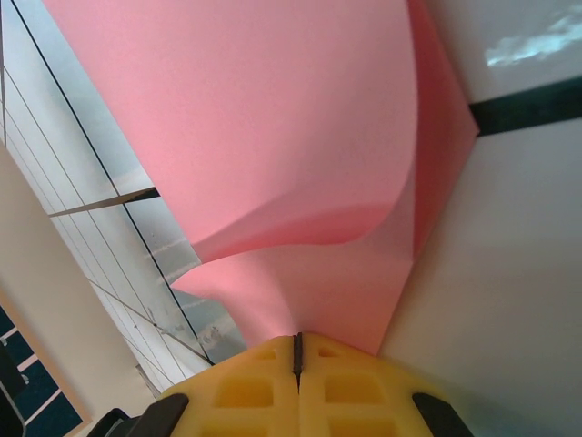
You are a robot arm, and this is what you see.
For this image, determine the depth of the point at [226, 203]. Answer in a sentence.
From where the picture was taken, the point at [226, 203] is about 9.6 cm away.
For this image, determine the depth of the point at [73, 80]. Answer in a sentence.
From where the picture was taken, the point at [73, 80] is about 13.9 cm away.
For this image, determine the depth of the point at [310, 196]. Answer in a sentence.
From where the picture was taken, the point at [310, 196] is about 7.1 cm away.
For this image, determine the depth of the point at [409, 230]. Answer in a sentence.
From where the picture was taken, the point at [409, 230] is about 5.7 cm away.
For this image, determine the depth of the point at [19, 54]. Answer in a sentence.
From where the picture was taken, the point at [19, 54] is about 17.9 cm away.
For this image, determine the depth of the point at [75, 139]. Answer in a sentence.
From where the picture was taken, the point at [75, 139] is about 18.0 cm away.
